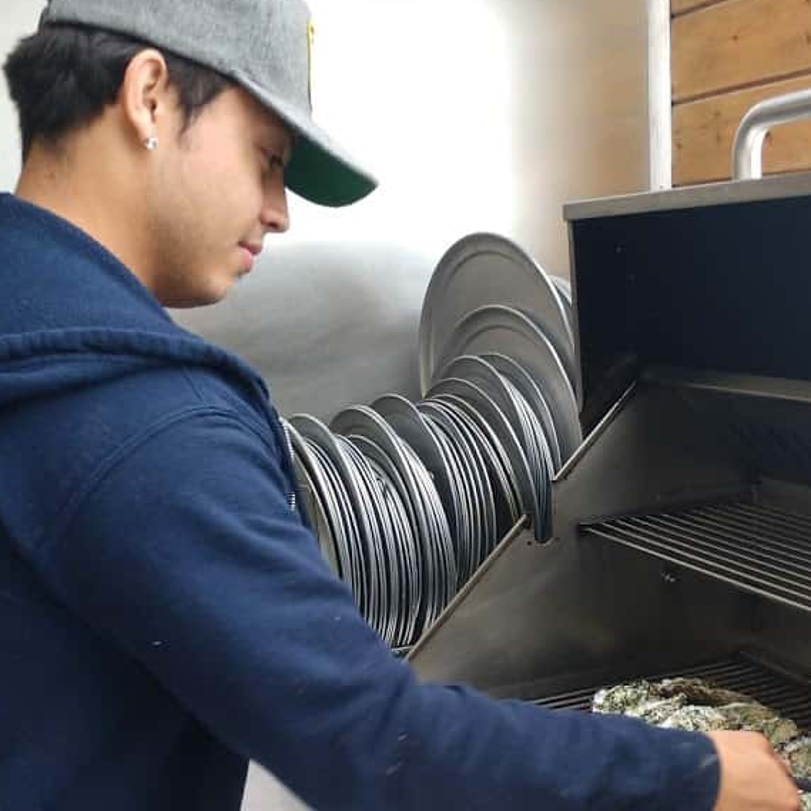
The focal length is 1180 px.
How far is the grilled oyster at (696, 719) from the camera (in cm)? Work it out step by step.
Edge pixels: (657, 721), (726, 729)
Actual size ≈ 7.3 cm
Size in pixels = √((726 − 657)² + (729 − 721)²) = 69 px
Depth = focal length × actual size ÷ size in pixels = 1180 × 7.3 ÷ 69 = 124.8 cm
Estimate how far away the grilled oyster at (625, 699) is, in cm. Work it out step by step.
Edge pixels: (589, 708), (657, 695)
Actual size ≈ 7.9 cm
Size in pixels = √((657 − 589)² + (708 − 695)²) = 69 px
Depth = focal length × actual size ÷ size in pixels = 1180 × 7.9 ÷ 69 = 135.1 cm
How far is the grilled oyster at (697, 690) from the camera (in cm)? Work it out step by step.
Edge pixels: (656, 686), (751, 698)
Actual size ≈ 11.1 cm
Size in pixels = √((751 − 656)² + (698 − 686)²) = 96 px
Depth = focal length × actual size ÷ size in pixels = 1180 × 11.1 ÷ 96 = 136.4 cm
